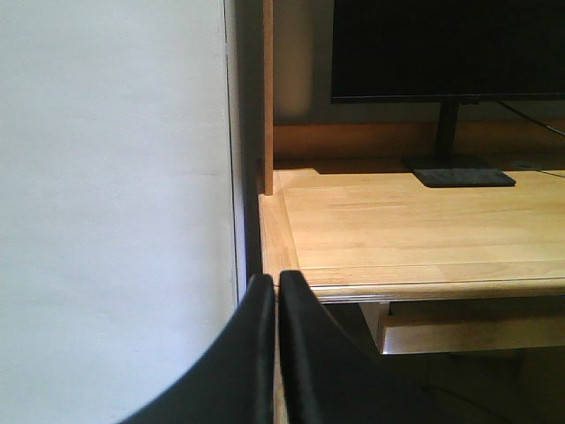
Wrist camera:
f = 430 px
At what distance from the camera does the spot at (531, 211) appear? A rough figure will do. Maybe 0.72 meters.
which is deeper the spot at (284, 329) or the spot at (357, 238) The spot at (357, 238) sits farther back.
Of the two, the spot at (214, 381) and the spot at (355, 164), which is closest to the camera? Closer: the spot at (214, 381)
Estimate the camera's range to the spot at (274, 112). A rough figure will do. 1.02 meters from the camera.
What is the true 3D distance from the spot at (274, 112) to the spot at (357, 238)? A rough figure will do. Roughly 0.47 meters.
